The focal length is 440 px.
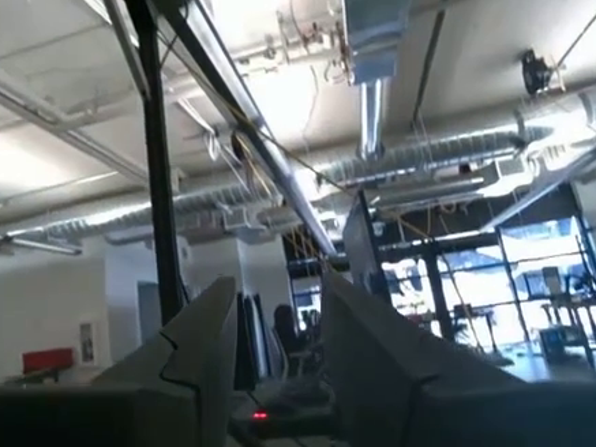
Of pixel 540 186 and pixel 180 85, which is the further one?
pixel 540 186

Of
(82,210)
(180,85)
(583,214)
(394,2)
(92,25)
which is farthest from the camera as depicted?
(583,214)

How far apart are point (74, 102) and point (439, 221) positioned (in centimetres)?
395.8

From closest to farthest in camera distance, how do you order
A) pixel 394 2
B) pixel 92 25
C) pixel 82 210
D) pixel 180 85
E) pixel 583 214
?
1. pixel 394 2
2. pixel 92 25
3. pixel 180 85
4. pixel 82 210
5. pixel 583 214

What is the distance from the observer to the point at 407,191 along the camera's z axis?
4.72 m

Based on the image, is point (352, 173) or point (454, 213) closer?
point (352, 173)

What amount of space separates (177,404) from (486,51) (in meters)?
3.64

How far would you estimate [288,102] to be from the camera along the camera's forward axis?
324.5cm

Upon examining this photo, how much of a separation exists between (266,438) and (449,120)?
3.44 metres

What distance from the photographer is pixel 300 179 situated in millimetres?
4188

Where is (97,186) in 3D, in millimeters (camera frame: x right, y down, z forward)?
(-2100, -392, 4396)

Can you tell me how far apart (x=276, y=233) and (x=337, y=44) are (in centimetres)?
315.6

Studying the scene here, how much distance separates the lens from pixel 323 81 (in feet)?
10.12

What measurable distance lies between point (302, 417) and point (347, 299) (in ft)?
3.88

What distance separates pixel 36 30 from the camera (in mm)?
2249

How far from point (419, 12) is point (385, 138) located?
1.39 metres

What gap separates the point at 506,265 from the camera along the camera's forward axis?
16.314 ft

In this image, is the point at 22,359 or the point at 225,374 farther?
the point at 22,359

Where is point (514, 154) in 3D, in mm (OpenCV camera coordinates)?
(1911, -615, 4187)

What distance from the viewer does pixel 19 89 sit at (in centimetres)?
250.6

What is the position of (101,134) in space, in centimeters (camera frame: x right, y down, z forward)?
(-159.0, -72.4, 339.5)

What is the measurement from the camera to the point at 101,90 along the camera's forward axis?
9.310ft

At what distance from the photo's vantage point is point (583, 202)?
5.00m
